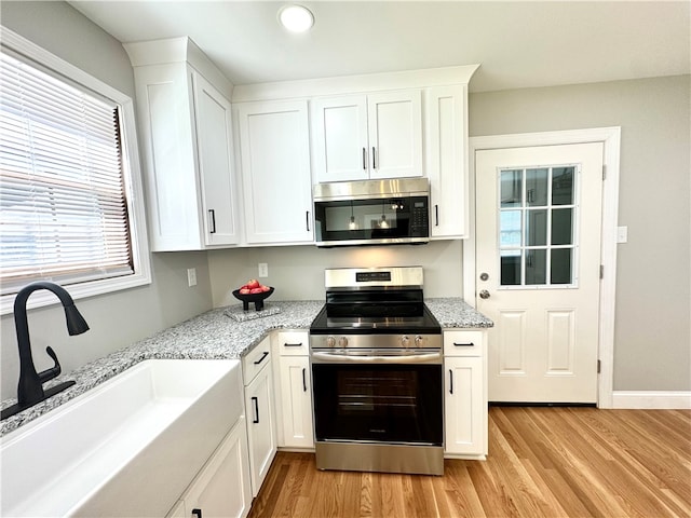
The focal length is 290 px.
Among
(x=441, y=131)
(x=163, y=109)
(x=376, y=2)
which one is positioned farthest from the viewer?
(x=441, y=131)

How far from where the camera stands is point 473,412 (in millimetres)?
1664

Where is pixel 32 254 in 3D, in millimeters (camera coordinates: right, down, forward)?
(-1185, -18, 1086)

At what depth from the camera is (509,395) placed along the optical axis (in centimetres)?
225

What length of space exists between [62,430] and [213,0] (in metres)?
1.76

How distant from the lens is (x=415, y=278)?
7.03 ft

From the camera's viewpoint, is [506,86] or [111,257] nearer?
[111,257]

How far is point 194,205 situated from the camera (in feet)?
5.18

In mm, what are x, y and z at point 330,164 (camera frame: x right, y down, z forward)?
(-98, -637, 1932)

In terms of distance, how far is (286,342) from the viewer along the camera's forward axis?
1712 mm

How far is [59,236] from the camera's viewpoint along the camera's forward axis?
1.18m

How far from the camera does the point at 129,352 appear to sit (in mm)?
1368

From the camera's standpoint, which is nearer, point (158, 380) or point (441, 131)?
point (158, 380)

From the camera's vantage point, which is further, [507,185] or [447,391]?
[507,185]

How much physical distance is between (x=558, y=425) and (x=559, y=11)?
249cm

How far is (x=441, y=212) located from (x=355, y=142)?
0.73m

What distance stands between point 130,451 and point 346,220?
1.50 meters

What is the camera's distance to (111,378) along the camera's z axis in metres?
1.17

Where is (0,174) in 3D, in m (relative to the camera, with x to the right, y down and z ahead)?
(-1.20, -0.29, 1.00)

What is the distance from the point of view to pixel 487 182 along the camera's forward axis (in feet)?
7.00

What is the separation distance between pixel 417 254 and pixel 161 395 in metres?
1.79

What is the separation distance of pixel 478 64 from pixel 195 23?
5.18 feet

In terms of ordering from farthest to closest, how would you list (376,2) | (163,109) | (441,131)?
(441,131), (163,109), (376,2)
